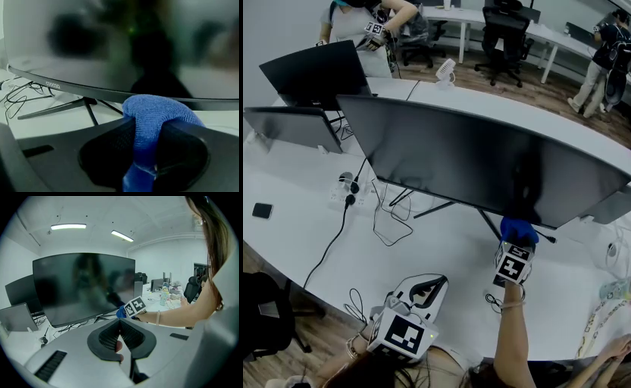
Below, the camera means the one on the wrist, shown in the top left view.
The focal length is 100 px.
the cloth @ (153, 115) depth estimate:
88 millimetres
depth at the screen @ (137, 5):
78 millimetres
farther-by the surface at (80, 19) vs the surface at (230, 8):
70 millimetres
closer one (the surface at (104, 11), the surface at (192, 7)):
The surface at (192, 7)
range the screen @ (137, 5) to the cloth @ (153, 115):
113 millimetres
